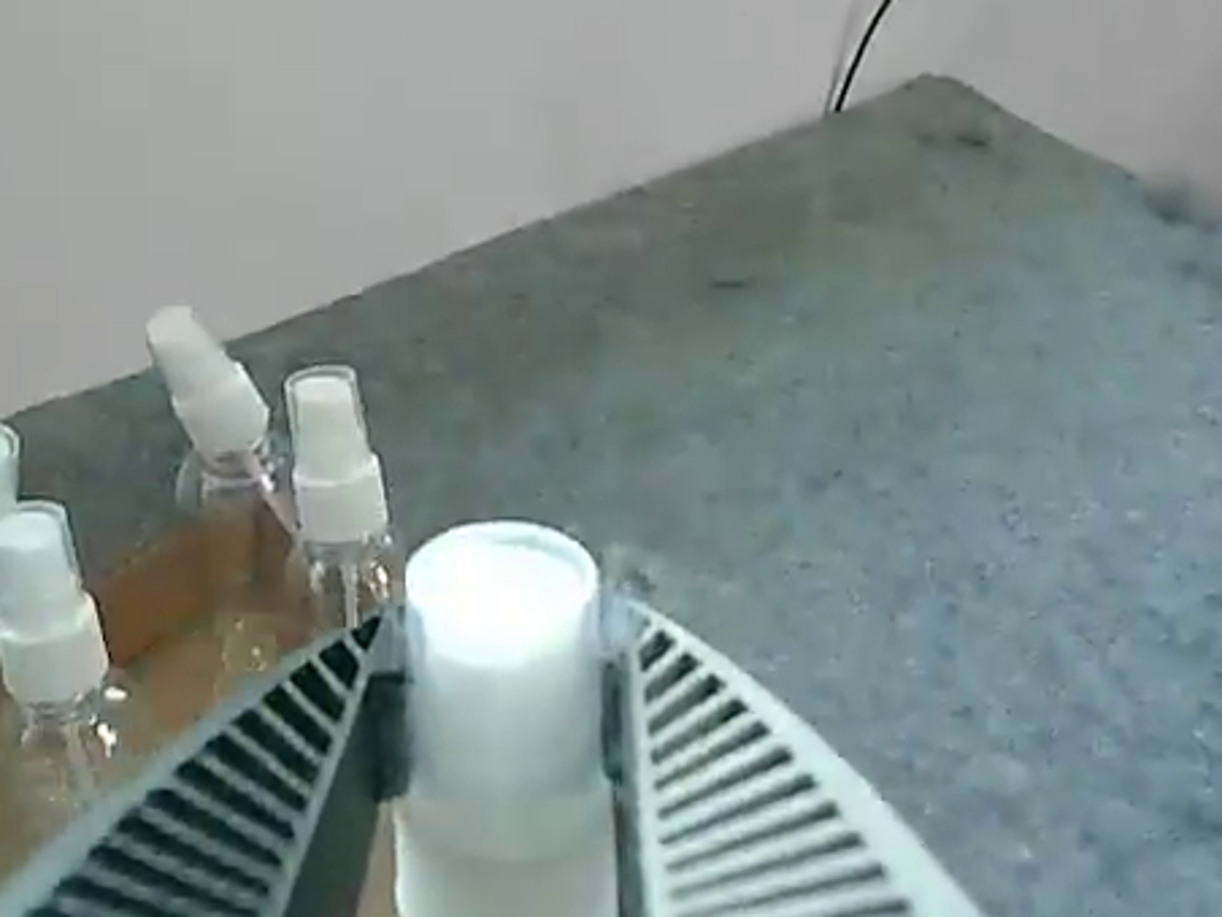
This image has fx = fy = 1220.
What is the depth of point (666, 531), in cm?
46.1
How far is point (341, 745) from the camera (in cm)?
10.9
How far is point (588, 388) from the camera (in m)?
0.526
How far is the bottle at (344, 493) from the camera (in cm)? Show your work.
Actual span ~ 2.3 cm
Endpoints: (297, 506), (383, 484)
Span in the image = sqrt((383 - 297)**2 + (506 - 484)**2) = 89 px
Distance from the camera = focal length * actual span / span in the image = 1220 * 2.3 / 89 = 31.5 cm
